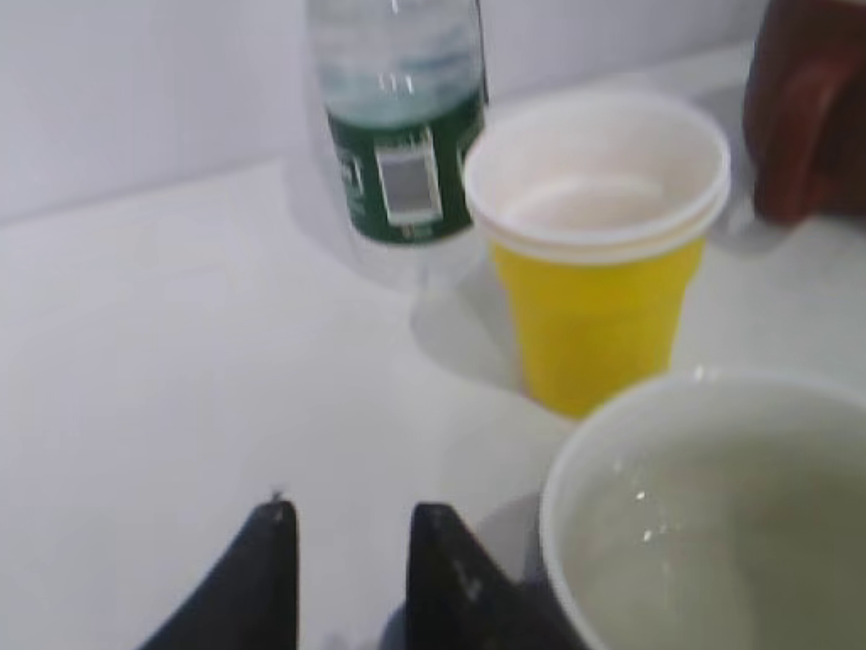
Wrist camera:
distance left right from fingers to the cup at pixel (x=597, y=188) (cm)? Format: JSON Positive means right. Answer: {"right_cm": 8.1}
